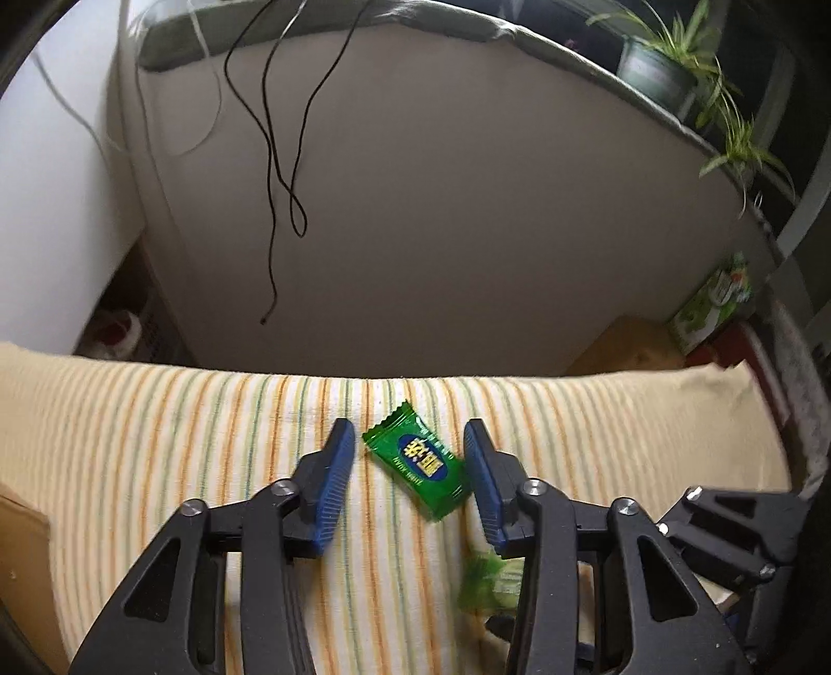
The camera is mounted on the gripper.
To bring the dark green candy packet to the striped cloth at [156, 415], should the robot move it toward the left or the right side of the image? left
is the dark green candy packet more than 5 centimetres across no
